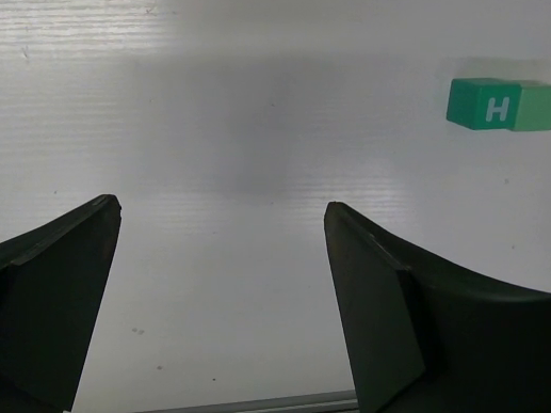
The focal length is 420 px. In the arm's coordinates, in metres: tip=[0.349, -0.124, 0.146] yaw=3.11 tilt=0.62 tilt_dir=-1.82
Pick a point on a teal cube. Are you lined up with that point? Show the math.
Teal cube: at (484, 104)
Going straight down, the gripper lands at: (198, 129)
Offset right in the image ≈ 0.180 m
Offset up in the image ≈ 0.019 m
Image right, in the arm's axes = (cos(yaw), sin(yaw)) = (cos(3.11), sin(3.11)) = (-1.000, 0.032)
Image up, in the arm's axes = (-sin(yaw), cos(yaw)) = (-0.032, -1.000)
Move = offset right × image right + offset up × image up = 0.180 × (-1.000, 0.032) + 0.019 × (-0.032, -1.000) = (-0.181, -0.013) m
New position = tip + move = (0.349, -0.124) + (-0.181, -0.013) = (0.168, -0.137) m
Length of the move = √((-0.181)² + (-0.013)²) = 0.181 m
Lined up (within 0.02 m)? 0.181 ≥ 0.02, so no
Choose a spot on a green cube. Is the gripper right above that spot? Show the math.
Green cube: at (538, 104)
Going straight down, the gripper lands at: (198, 129)
Offset right in the image ≈ 0.220 m
Offset up in the image ≈ 0.019 m
Image right, in the arm's axes = (cos(yaw), sin(yaw)) = (cos(3.11), sin(3.11)) = (-1.000, 0.032)
Image up, in the arm's axes = (-sin(yaw), cos(yaw)) = (-0.032, -1.000)
Move = offset right × image right + offset up × image up = 0.220 × (-1.000, 0.032) + 0.019 × (-0.032, -1.000) = (-0.221, -0.012) m
New position = tip + move = (0.349, -0.124) + (-0.221, -0.012) = (0.128, -0.136) m
Length of the move = √((-0.221)² + (-0.012)²) = 0.221 m
Lined up (within 0.02 m)? 0.221 ≥ 0.02, so no
